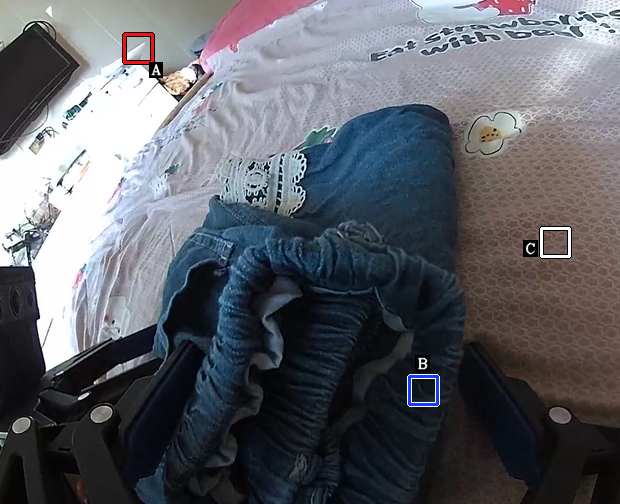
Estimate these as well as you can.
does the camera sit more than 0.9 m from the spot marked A Yes
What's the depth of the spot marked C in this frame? 0.097 m
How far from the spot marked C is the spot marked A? 1.961 m
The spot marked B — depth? 0.080 m
